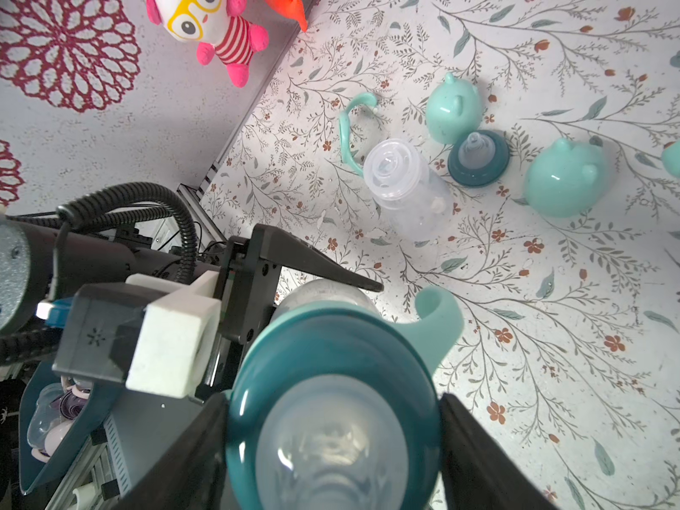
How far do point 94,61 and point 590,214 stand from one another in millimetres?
748

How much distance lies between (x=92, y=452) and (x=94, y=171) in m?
0.573

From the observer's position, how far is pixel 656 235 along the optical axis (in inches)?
10.60

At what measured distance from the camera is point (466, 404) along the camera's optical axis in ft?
1.039

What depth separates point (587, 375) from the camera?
10.81 inches

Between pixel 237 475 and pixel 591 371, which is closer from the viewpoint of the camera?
pixel 237 475

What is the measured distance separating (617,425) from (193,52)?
31.78 inches

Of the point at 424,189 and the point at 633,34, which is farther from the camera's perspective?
the point at 633,34

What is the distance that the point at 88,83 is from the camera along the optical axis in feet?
1.578

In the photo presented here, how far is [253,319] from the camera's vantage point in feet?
0.586

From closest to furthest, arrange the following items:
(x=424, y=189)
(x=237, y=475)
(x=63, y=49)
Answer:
(x=237, y=475)
(x=424, y=189)
(x=63, y=49)

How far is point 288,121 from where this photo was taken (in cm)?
54.1

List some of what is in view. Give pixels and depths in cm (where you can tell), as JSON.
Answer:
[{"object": "loose handle", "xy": [345, 128], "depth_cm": 39.3}, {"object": "dark teal nipple collar", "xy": [326, 348], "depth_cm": 8.0}, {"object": "loose collar", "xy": [479, 160], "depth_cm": 33.2}, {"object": "bare clear bottle", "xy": [406, 189]}]

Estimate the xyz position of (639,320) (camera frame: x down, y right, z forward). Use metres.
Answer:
(0.055, 0.271, 0.264)

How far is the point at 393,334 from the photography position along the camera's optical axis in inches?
3.35

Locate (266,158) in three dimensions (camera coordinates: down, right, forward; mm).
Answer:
(-176, -144, 551)

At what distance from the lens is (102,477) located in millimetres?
613

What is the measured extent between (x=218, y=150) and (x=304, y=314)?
0.733 m
